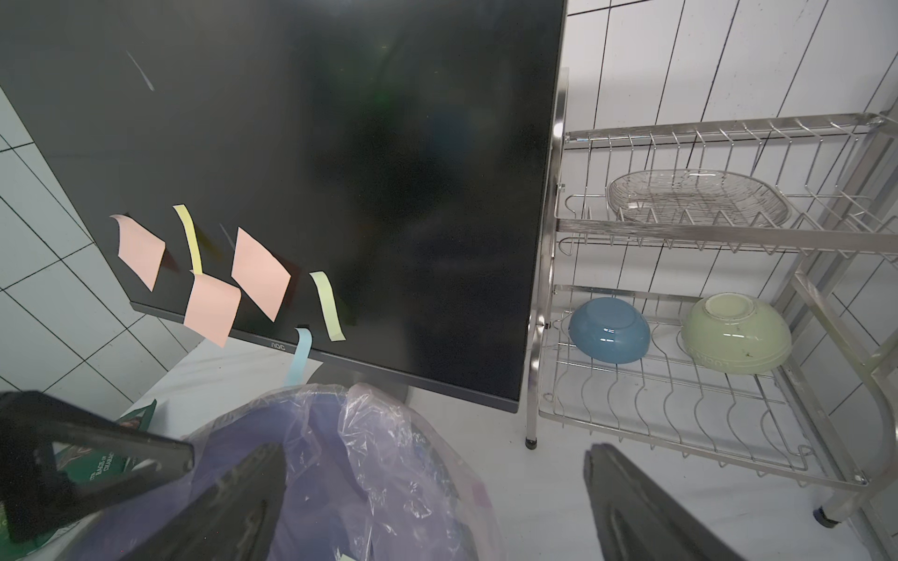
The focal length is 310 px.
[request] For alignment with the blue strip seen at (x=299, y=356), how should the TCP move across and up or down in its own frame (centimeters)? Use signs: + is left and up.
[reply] +16.2, -14.9
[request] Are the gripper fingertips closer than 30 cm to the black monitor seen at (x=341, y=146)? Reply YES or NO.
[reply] YES.
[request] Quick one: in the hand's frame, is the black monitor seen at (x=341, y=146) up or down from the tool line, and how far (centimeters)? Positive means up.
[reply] +6.7
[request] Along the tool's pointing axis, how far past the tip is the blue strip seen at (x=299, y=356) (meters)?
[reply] 0.226
